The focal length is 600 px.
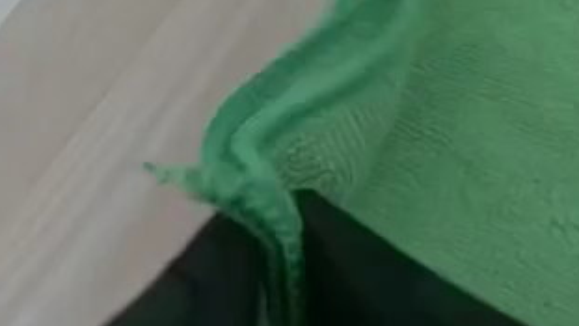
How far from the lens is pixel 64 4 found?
176mm

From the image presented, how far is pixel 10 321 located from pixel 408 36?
0.121 m

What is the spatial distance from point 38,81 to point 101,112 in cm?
2.4

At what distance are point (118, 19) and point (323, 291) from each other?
0.390 ft

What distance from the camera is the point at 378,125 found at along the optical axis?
0.137 metres

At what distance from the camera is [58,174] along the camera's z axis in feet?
0.521

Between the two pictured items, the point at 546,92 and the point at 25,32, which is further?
the point at 25,32

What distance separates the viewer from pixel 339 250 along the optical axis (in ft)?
0.267

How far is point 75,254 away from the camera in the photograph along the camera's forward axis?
15.2 cm

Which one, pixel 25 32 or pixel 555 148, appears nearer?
pixel 555 148

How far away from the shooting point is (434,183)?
0.457ft

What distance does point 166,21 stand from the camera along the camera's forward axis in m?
0.168

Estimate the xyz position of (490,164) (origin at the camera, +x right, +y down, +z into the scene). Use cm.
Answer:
(4.4, 0.0, 13.9)

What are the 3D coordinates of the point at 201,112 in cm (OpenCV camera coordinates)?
(-2.4, -1.3, 15.8)

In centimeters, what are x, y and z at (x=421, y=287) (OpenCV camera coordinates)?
(1.5, 1.4, 7.2)

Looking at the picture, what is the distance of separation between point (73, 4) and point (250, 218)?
4.59 inches

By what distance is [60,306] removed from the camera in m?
0.148

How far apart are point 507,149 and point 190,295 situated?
95 millimetres

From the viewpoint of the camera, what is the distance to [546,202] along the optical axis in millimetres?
136
